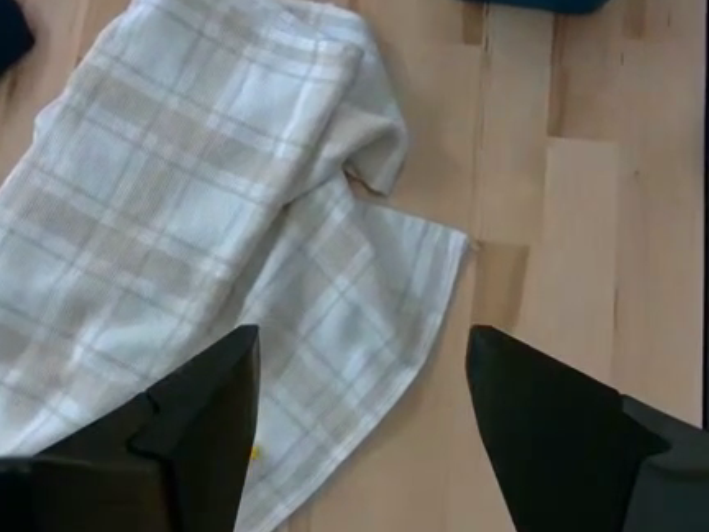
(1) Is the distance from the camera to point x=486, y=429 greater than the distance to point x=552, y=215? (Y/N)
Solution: N
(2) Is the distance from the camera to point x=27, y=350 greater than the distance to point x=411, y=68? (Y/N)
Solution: N
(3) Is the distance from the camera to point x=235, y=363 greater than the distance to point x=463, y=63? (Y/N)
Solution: N
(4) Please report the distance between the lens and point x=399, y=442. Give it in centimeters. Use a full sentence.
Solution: The z-distance from the camera to point x=399, y=442 is 31.1 cm.
